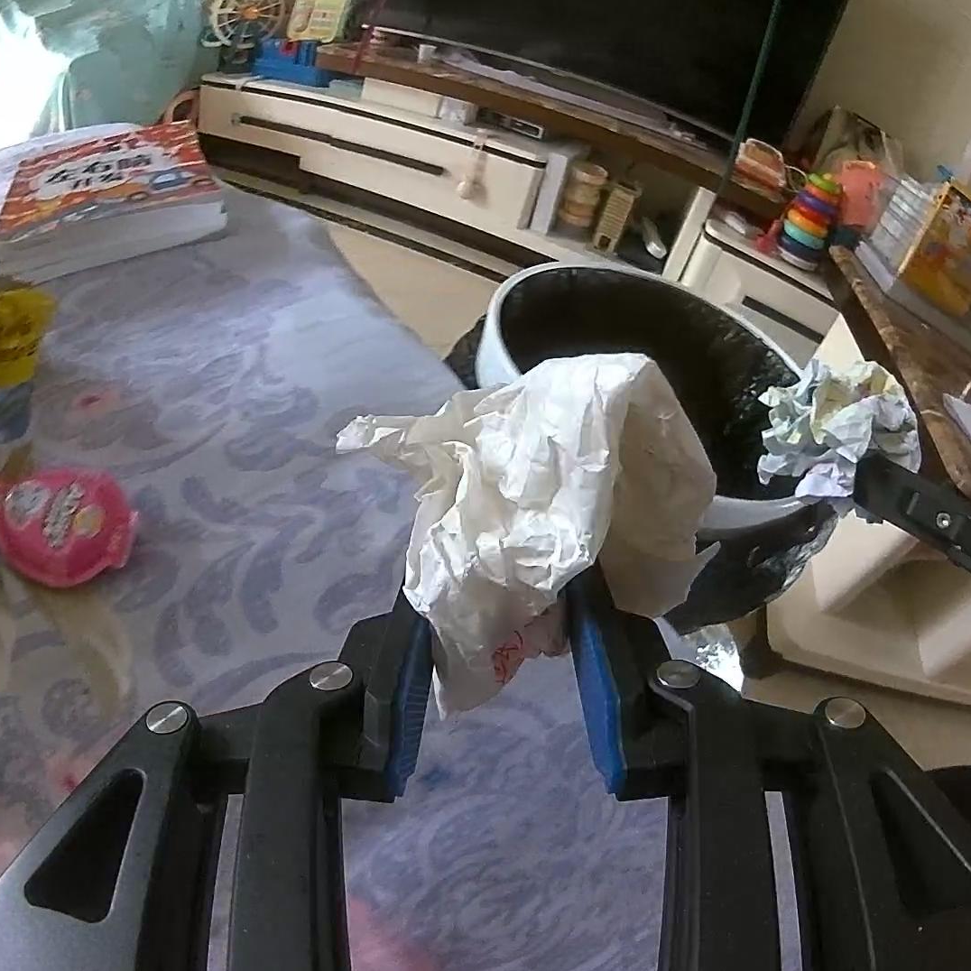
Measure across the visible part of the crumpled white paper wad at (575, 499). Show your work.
Actual span ≈ 6.0 cm
Endpoints: (406, 566), (703, 449)
Span in the image = √((703 − 406)² + (566 − 449)²) = 319 px
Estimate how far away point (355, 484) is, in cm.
20.0
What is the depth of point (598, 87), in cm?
120.7
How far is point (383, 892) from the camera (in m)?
0.106
